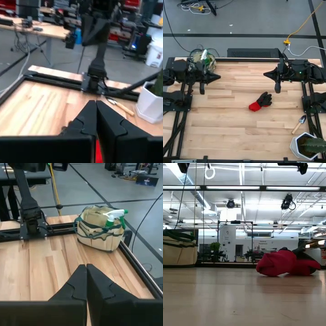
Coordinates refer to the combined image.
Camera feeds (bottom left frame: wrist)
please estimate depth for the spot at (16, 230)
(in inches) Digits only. 26.8
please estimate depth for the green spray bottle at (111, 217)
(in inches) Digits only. 22.2
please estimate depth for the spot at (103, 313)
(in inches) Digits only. 2.6
